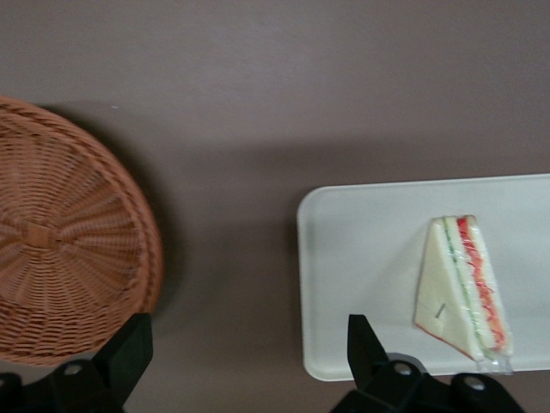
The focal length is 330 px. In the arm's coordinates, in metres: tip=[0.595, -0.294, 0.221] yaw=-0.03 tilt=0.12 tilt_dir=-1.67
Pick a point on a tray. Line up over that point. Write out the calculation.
Tray: at (362, 232)
Where the gripper would land: (266, 202)
Offset right in the picture ≈ 0.108 m
Offset up in the picture ≈ -0.037 m
Picture right, in the arm's axes = (cos(yaw), sin(yaw)) = (cos(-0.03), sin(-0.03)) = (1.000, -0.030)
Picture up, in the arm's axes = (-sin(yaw), cos(yaw)) = (0.030, 1.000)
Move = offset right × picture right + offset up × picture up = 0.108 × (1.000, -0.030) + (-0.037) × (0.030, 1.000) = (0.107, -0.040) m
Target = tip + move = (0.595, -0.294) + (0.107, -0.040) = (0.702, -0.334) m
Length of the move = √(0.107² + (-0.040)²) = 0.114 m
Lined up before moving (within 0.02 m)? 0.114 ≥ 0.02, so no
